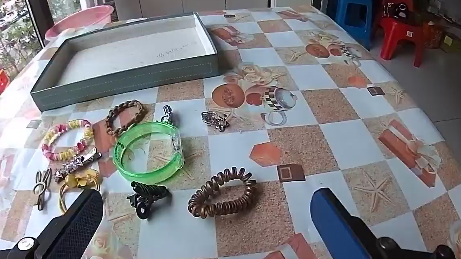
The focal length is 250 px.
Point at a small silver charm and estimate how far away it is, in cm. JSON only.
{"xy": [213, 119], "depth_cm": 27.9}
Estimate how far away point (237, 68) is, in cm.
36.5
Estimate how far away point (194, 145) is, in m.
0.257
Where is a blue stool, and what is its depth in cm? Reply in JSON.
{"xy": [351, 11], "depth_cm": 142.1}
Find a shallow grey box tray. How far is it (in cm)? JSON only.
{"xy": [151, 52], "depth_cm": 41.9}
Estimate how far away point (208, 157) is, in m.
0.244
